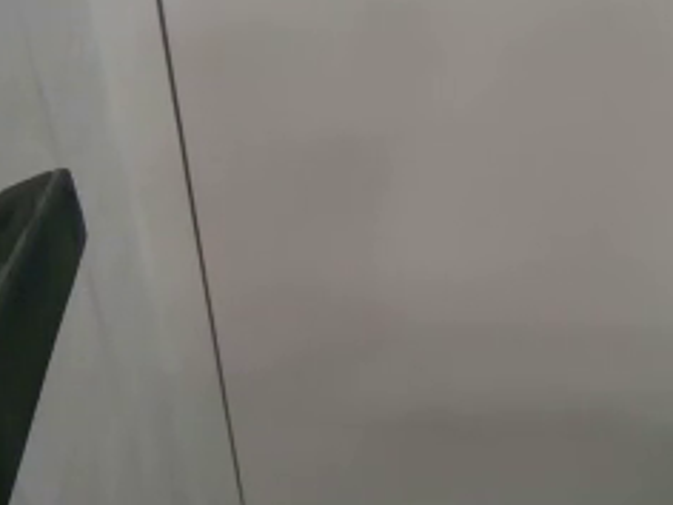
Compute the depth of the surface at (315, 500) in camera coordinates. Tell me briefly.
Looks like 681 mm.
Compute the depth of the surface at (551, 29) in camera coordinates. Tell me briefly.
Looks like 444 mm.
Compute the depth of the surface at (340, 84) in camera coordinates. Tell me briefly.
Looks like 458 mm.
